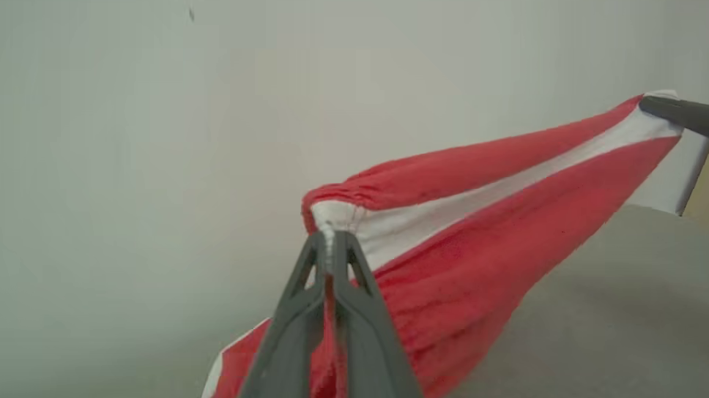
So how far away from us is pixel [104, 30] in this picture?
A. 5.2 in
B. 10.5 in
B. 10.5 in

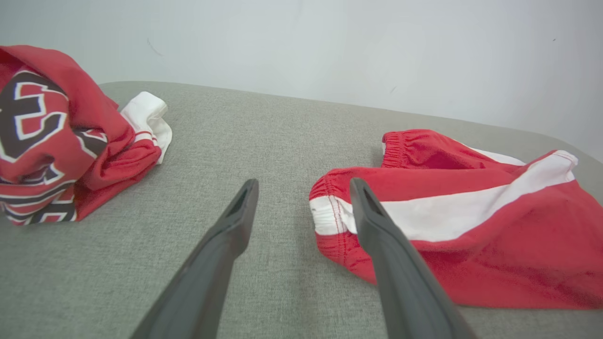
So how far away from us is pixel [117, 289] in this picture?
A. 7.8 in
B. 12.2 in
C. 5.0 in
C. 5.0 in

